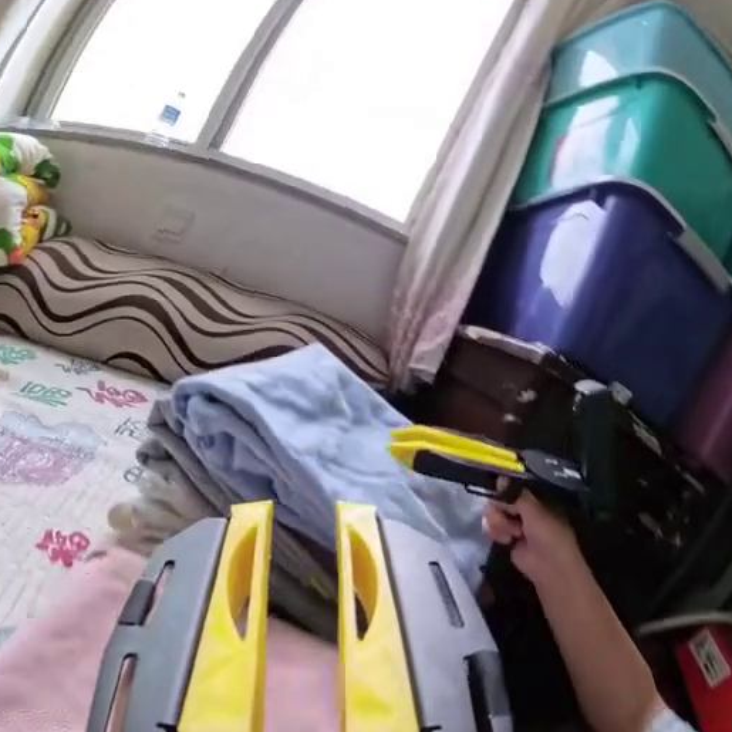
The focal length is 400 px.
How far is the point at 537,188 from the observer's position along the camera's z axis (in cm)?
88.4

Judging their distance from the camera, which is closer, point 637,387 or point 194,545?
point 194,545

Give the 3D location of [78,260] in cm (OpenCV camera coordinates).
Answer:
(-68.5, -31.4, 84.1)

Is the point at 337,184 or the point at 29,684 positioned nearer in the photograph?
the point at 29,684

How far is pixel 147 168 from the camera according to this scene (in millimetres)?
1074

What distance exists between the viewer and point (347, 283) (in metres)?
1.204

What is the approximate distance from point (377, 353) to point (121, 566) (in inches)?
36.73

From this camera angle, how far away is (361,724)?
47 millimetres

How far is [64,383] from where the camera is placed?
0.598 meters

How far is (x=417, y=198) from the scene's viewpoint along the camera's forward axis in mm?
1292

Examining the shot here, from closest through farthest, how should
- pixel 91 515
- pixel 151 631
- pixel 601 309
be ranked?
pixel 151 631, pixel 91 515, pixel 601 309

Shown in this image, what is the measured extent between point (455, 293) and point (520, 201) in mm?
297

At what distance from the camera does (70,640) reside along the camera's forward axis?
144mm

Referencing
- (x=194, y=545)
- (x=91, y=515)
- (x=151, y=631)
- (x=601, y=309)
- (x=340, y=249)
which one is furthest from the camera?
(x=340, y=249)

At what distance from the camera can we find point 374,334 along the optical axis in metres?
1.220

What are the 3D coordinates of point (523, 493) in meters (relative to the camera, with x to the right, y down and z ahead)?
(0.133, 0.097, 0.307)

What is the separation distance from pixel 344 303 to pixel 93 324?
0.691 metres

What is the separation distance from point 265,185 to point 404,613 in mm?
1267

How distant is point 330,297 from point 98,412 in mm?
769

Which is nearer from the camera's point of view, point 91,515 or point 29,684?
point 29,684

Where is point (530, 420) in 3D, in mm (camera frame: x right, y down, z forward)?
(257, 71, 598)

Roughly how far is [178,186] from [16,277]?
0.545 m

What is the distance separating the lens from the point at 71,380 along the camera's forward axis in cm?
62.5
